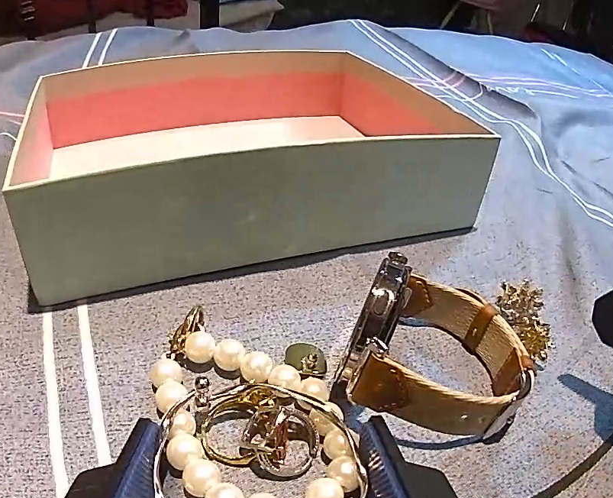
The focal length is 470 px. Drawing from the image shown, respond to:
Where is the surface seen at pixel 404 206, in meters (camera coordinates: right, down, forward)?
(0.042, -0.019, 0.198)

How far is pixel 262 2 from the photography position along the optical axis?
134.5cm

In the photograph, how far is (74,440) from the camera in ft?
0.366

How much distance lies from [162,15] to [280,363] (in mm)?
1334

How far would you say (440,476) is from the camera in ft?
0.288

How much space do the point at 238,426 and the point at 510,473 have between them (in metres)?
0.080

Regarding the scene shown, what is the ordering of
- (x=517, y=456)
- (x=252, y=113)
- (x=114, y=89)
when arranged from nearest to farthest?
(x=517, y=456)
(x=114, y=89)
(x=252, y=113)

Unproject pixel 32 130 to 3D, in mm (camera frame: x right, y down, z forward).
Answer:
(-121, -57, 182)

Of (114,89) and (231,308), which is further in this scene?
(114,89)

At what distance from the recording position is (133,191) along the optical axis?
0.138 m

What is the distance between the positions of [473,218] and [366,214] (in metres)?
0.065

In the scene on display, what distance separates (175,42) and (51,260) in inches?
13.72

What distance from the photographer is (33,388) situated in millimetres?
123

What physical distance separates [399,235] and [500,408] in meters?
0.103

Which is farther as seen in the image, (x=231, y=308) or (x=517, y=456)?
(x=231, y=308)

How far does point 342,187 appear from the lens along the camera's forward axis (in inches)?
6.97

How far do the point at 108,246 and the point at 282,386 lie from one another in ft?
0.239

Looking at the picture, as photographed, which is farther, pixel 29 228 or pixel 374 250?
pixel 374 250

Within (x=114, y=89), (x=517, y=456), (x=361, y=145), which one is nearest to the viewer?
(x=517, y=456)

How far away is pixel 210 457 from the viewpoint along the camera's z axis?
0.112 m

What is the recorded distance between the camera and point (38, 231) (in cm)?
13.2

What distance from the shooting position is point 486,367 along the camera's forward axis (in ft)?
0.488

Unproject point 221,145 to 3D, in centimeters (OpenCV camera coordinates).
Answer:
(-4.9, -6.2, 27.0)
